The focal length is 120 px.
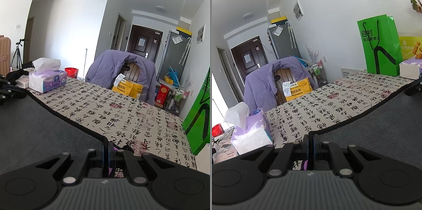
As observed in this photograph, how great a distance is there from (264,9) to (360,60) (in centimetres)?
348.3

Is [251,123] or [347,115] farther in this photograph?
[347,115]

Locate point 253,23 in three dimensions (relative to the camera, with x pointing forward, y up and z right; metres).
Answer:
(3.105, 2.920, -2.200)

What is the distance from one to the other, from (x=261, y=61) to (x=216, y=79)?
92.95 inches

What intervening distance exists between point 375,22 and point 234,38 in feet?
15.791

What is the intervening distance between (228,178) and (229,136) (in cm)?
41.5

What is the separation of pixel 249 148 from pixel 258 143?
0.091 ft

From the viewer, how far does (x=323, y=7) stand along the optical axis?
114.0 cm

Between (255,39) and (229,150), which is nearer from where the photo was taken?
(229,150)

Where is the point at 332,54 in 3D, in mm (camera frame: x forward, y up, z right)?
(1583, 706, 225)

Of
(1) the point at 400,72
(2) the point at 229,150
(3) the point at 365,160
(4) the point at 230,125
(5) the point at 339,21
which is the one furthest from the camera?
(4) the point at 230,125

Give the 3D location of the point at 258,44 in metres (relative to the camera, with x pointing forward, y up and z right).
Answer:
(3.713, 2.276, -2.153)

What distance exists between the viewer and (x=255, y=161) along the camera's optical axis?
62mm

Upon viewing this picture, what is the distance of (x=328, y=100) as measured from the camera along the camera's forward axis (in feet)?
1.372

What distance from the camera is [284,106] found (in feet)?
1.604

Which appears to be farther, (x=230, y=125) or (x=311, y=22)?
(x=230, y=125)

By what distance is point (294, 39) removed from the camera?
8.671 feet

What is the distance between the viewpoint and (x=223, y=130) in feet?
6.901

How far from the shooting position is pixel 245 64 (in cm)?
375.0

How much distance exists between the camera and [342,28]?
1.108m

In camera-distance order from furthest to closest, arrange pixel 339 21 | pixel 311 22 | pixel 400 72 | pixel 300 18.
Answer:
pixel 300 18 > pixel 311 22 > pixel 339 21 > pixel 400 72

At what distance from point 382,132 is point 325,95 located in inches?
12.13

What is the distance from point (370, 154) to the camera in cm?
7.5
